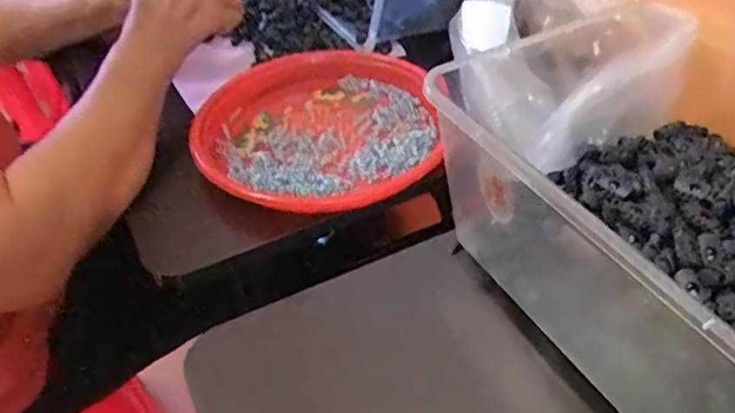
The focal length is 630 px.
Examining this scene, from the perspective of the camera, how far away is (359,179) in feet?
1.829

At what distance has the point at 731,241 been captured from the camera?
379 millimetres

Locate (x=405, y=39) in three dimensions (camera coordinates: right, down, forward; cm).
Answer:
(4.5, -20.0, 75.9)

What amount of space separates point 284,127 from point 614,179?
319 mm

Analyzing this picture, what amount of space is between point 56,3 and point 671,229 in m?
0.861

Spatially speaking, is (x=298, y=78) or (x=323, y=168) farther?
(x=298, y=78)

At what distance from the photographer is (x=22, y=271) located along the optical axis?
1.551ft

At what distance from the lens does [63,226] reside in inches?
17.99

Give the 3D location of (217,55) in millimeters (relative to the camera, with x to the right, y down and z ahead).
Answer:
(-178, -181, 756)

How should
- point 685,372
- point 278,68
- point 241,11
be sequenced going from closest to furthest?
point 685,372 → point 278,68 → point 241,11

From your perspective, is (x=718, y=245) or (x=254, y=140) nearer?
(x=718, y=245)

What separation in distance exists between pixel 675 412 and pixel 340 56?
49.6 centimetres

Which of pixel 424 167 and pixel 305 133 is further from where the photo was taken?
pixel 305 133

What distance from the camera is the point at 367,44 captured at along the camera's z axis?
2.334 feet

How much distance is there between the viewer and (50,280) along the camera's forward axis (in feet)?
1.591

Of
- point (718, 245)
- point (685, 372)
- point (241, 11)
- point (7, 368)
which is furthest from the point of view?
point (241, 11)

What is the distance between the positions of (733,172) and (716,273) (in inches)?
7.03

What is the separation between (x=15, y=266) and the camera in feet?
1.544

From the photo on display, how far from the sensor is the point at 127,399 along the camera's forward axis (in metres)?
1.000

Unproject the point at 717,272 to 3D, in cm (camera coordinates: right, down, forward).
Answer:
(19.7, 3.7, 35.7)

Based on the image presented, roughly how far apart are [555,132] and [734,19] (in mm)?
176

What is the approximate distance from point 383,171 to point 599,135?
186mm

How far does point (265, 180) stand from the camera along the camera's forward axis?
55.4 cm
